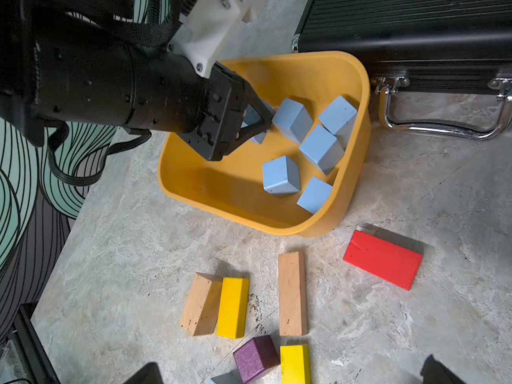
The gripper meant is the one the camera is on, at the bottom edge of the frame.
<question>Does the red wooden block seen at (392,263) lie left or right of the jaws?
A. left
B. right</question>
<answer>B.</answer>
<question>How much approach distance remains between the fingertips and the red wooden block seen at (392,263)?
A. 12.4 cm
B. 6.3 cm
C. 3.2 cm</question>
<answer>A.</answer>
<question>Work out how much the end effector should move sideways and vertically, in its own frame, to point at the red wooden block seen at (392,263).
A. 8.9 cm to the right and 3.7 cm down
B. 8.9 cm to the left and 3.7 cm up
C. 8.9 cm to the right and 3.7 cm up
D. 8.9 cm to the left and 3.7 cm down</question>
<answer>A.</answer>
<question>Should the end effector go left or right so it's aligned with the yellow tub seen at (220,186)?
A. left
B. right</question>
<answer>A.</answer>
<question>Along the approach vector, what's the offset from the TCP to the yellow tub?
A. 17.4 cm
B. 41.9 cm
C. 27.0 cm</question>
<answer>C.</answer>
